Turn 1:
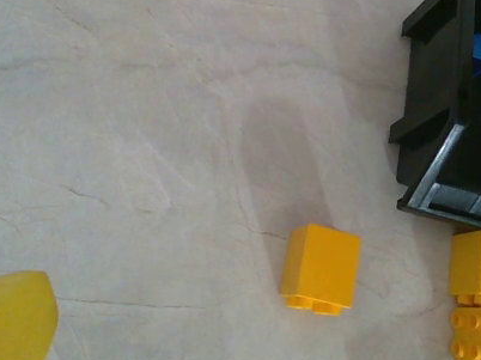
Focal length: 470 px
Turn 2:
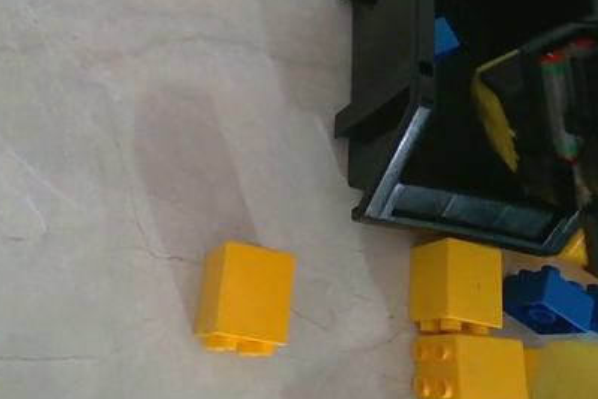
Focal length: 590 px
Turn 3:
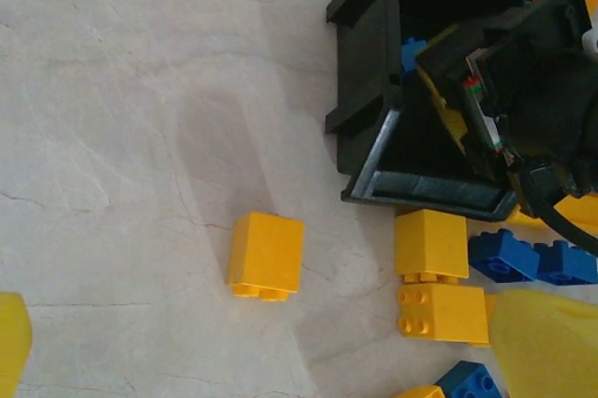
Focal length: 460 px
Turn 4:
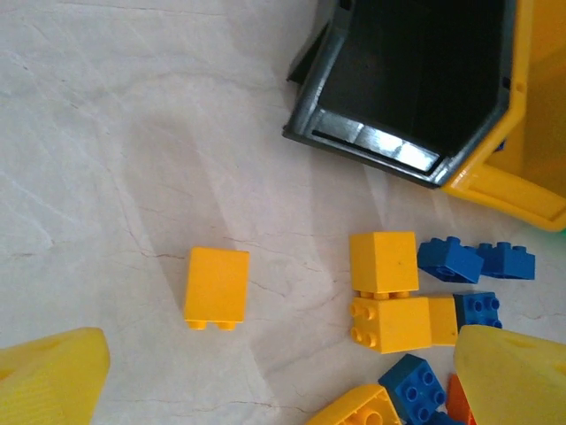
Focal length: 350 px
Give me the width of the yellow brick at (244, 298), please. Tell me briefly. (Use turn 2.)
The width across the yellow brick at (244, 298) works out to 1.6 inches.

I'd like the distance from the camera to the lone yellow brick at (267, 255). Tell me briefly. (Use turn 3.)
The range from the camera to the lone yellow brick at (267, 255) is 9.6 inches.

